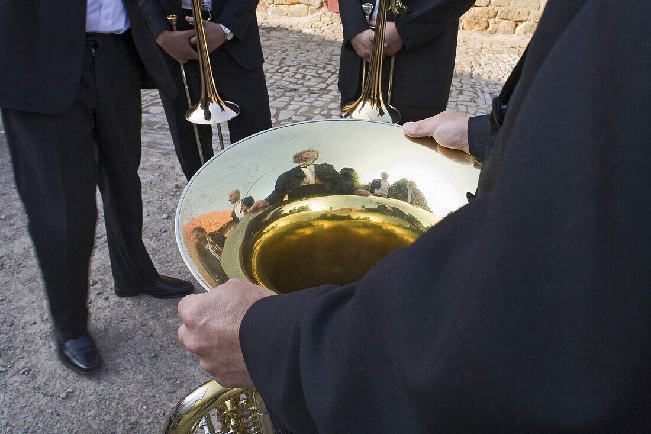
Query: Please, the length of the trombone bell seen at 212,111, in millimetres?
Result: My estimate is 195 millimetres.
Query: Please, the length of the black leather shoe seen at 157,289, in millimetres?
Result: My estimate is 298 millimetres.
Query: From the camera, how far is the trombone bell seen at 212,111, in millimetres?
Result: Estimated at 2406 millimetres.
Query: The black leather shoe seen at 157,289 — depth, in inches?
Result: The camera is 99.5 inches from the black leather shoe seen at 157,289.
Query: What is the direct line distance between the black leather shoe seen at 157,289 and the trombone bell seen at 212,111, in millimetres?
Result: Around 701 millimetres, point to point.
